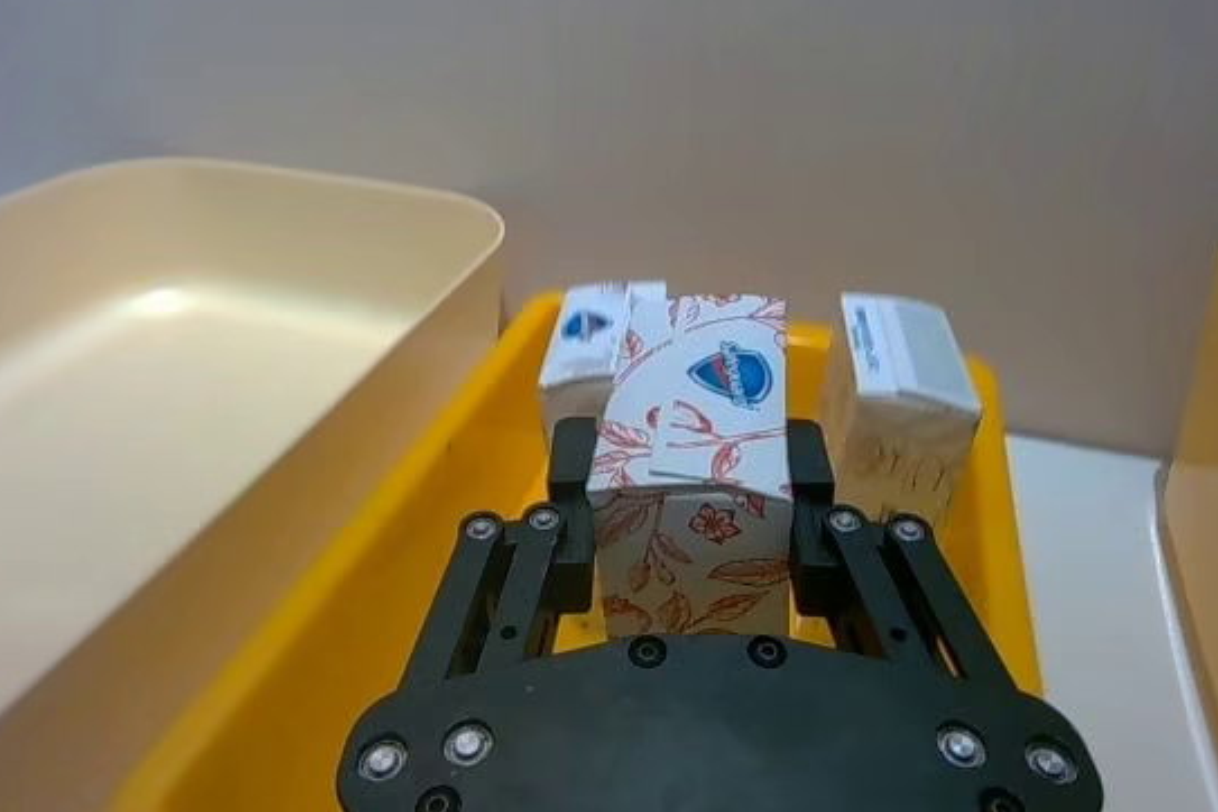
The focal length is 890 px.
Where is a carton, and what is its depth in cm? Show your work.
Pixel: (687, 490)
Endpoints: (592, 466), (785, 463)
Size in the image = √((785 - 592)² + (466 - 463)²) = 193 px
Actual size ≈ 3.3 cm
Distance = focal length × actual size / size in the image = 890 × 3.3 / 193 = 15.2 cm
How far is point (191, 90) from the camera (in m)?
0.466
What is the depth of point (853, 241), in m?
0.392
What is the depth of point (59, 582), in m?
0.315
